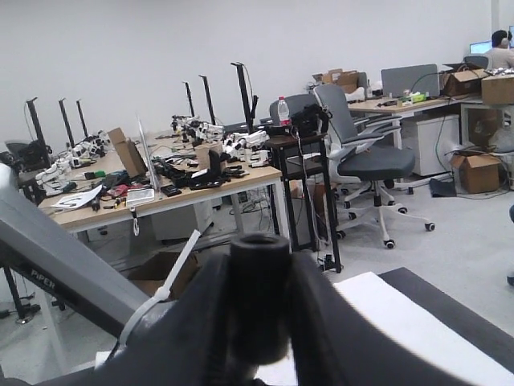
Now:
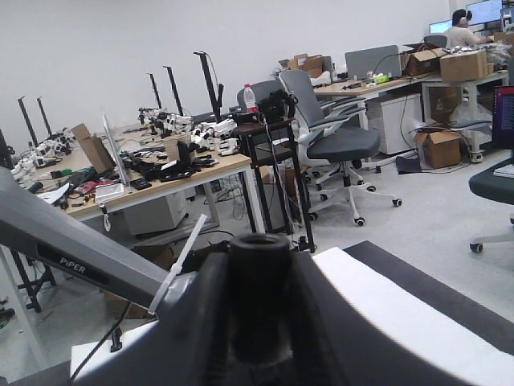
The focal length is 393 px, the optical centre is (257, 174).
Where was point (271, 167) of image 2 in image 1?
[299, 181]
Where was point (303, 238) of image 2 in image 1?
[329, 256]
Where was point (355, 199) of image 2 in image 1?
[385, 219]
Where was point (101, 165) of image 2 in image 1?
[134, 169]
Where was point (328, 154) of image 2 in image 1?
[360, 172]
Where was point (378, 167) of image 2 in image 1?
[411, 188]
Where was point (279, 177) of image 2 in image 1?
[308, 192]
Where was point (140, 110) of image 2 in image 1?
[174, 117]
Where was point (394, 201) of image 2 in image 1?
[427, 225]
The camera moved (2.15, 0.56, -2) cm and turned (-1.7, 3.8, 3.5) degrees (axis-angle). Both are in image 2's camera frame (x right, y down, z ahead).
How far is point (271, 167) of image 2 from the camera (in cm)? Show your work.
In image 1: (299, 181)
Lens distortion: small
Corrected for the turn = (299, 181) rotated by (1.7, -3.8, -3.5) degrees = (273, 168)
Shift in x = 273 - 271 = 2 px, too small to triangulate
Depth by eye ~ 267.3 cm
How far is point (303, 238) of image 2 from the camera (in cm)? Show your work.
In image 1: (329, 256)
Lens distortion: small
Corrected for the turn = (329, 256) rotated by (1.7, -3.8, -3.5) degrees = (306, 239)
Shift in x = 306 - 303 = 3 px, too small to triangulate
Depth by eye ~ 252.5 cm
